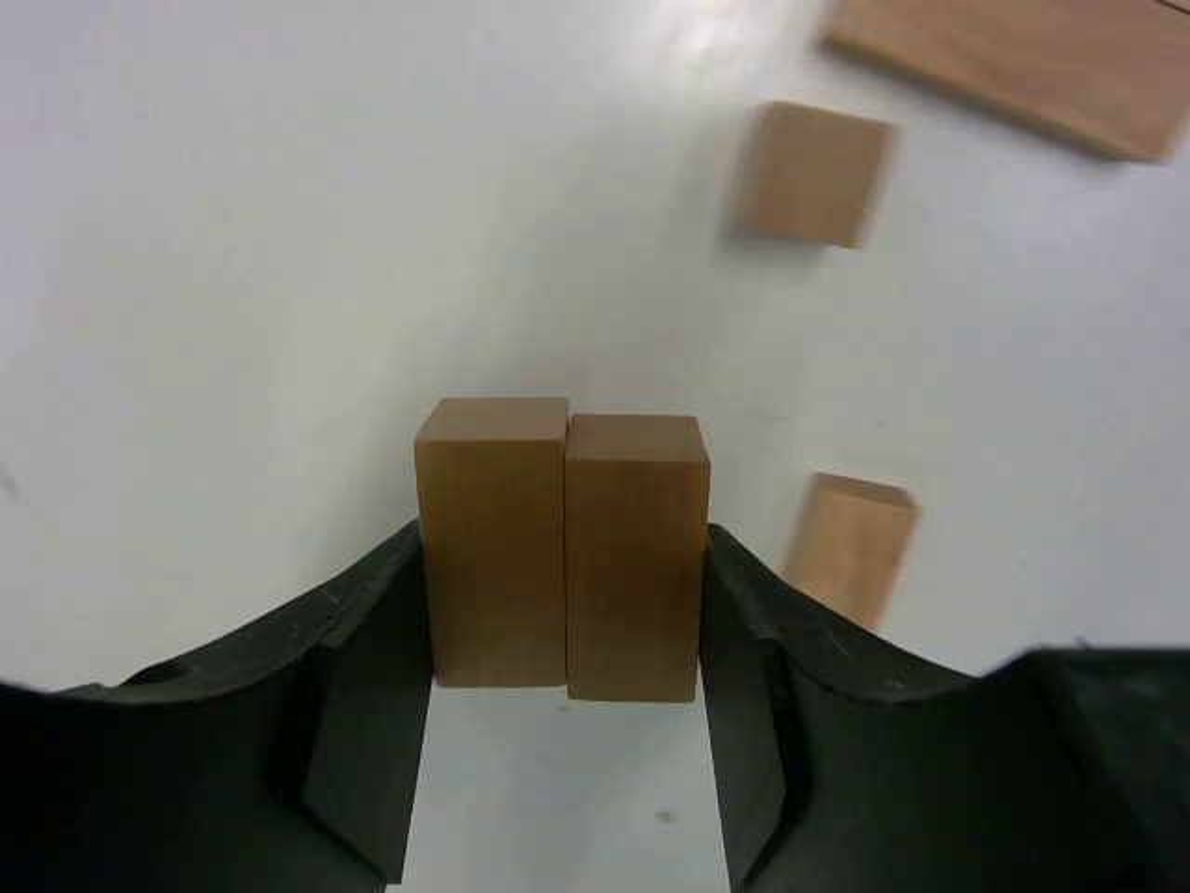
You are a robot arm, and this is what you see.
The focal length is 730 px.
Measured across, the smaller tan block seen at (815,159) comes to 2.7 centimetres.
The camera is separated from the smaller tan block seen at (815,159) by 14.3 centimetres.
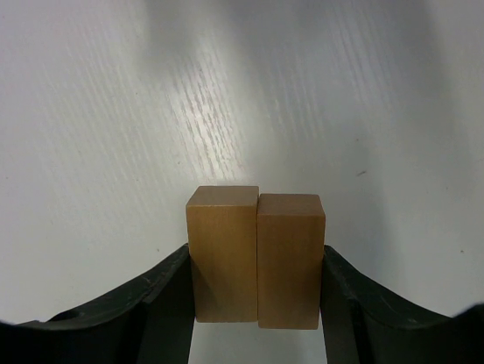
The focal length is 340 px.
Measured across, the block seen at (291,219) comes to 2.4 centimetres.
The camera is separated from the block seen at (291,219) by 12.2 centimetres.
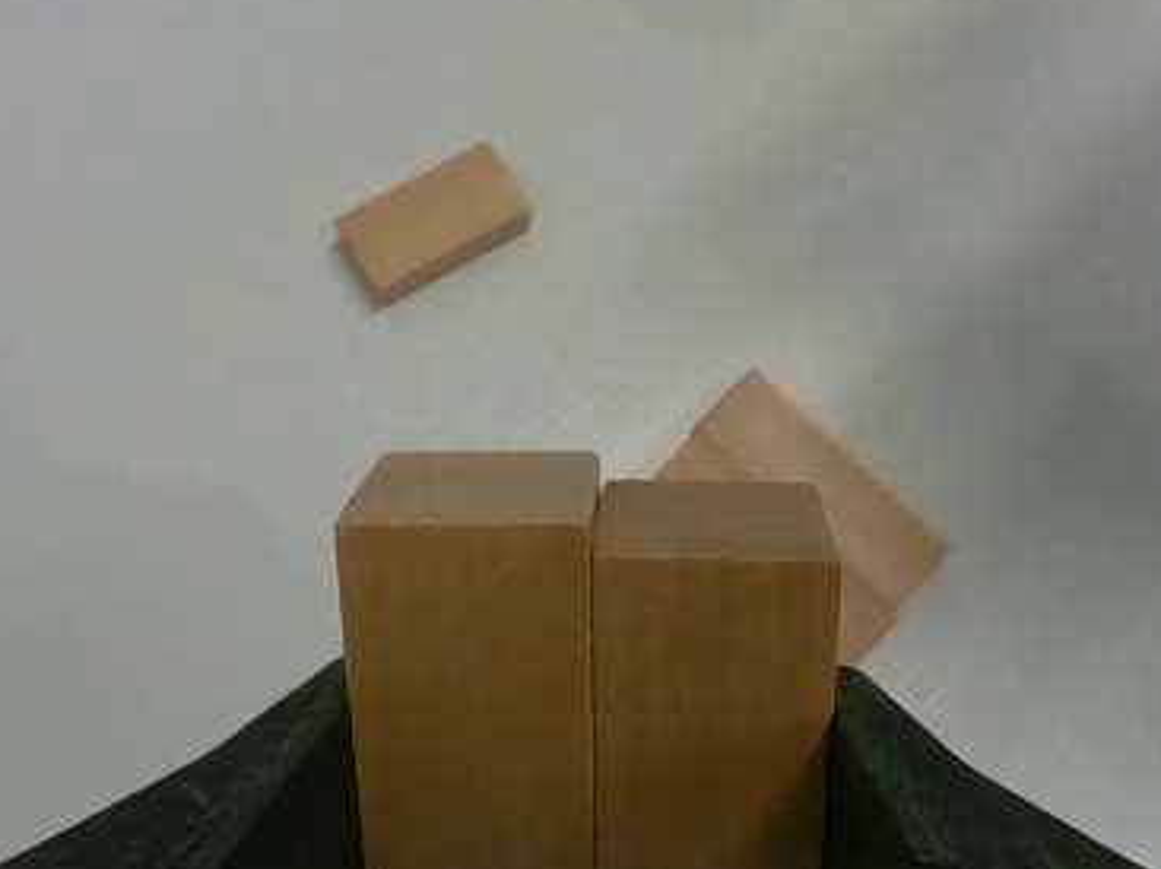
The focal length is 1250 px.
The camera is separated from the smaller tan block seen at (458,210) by 35.1 centimetres.
